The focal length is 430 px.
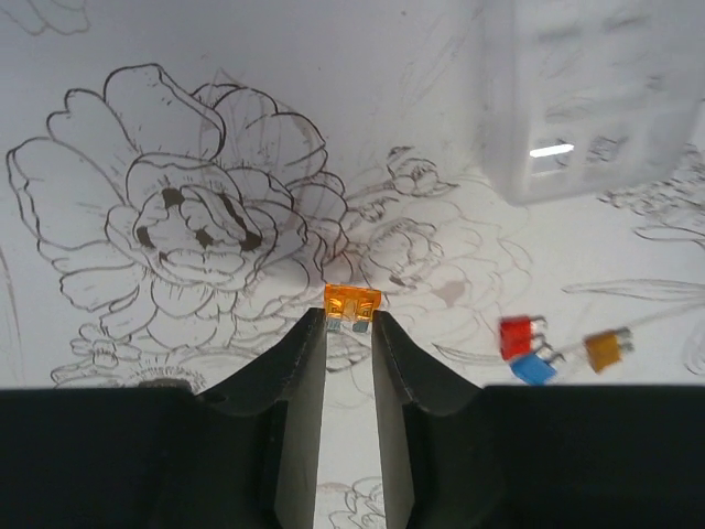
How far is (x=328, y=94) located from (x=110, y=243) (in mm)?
89

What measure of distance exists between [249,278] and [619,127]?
0.435 ft

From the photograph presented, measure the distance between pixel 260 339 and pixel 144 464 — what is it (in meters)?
0.141

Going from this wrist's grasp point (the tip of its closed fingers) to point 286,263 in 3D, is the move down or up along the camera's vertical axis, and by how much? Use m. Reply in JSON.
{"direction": "up", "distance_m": 0.019}

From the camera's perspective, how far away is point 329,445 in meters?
0.217

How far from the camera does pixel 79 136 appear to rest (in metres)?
0.126

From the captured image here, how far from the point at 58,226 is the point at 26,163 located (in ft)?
0.071

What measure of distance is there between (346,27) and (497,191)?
0.070m

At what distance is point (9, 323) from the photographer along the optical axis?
16.3cm

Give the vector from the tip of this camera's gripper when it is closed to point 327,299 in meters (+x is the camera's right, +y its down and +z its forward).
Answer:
(-0.003, -0.006, 0.003)

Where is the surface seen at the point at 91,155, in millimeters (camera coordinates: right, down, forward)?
(-79, -33, 130)

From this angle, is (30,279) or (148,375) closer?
(30,279)

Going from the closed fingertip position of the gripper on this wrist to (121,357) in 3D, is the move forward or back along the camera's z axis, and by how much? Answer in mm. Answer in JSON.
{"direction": "forward", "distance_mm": 26}

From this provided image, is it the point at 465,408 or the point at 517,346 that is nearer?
the point at 465,408

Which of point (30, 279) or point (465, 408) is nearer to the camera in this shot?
point (465, 408)

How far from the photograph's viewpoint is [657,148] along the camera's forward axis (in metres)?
0.138

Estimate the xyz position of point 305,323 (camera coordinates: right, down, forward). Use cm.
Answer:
(-1.4, 1.7, 12.8)

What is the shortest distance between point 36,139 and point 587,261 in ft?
0.621

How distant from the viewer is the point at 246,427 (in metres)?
0.053

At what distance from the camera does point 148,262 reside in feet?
0.498

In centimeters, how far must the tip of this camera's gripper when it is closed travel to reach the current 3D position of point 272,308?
3.0

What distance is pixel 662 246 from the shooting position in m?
0.160

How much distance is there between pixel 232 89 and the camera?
0.399 feet

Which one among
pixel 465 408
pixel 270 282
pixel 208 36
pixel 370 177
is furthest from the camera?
pixel 270 282

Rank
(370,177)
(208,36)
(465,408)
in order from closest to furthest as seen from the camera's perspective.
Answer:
(465,408)
(208,36)
(370,177)

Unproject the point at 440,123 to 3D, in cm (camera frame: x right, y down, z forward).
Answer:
(2.6, -4.3, 13.0)

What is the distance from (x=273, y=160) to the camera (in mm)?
134
